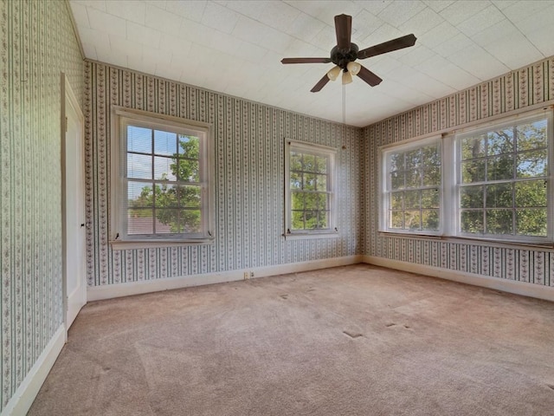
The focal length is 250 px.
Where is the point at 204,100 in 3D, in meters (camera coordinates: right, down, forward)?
(-1.03, -1.53, 3.62)

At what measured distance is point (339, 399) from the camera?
4.51ft

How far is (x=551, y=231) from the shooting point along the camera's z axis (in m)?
2.95

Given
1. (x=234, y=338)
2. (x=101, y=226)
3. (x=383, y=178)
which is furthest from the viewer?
(x=383, y=178)

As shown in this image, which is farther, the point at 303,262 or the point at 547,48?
the point at 303,262

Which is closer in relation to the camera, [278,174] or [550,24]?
[550,24]

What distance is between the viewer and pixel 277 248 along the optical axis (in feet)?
13.8

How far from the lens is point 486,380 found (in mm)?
1527

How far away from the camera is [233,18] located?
231 cm

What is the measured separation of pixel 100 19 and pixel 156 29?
18.4 inches

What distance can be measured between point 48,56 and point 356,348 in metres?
3.03

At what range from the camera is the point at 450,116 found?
383 cm

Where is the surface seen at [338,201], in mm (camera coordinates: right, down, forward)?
(1197, -126, 4910)

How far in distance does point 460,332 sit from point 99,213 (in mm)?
3851

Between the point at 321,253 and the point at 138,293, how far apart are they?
118 inches

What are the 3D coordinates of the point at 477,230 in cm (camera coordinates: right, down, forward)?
(284, 31, 360)

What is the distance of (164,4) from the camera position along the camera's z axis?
7.09 feet

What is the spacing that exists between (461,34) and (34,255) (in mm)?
3921

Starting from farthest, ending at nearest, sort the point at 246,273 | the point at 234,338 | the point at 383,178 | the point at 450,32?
the point at 383,178
the point at 246,273
the point at 450,32
the point at 234,338

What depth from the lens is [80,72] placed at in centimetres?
274

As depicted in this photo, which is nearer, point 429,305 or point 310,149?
point 429,305

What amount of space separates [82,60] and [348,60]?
2.90 metres

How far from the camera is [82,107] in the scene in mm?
2865
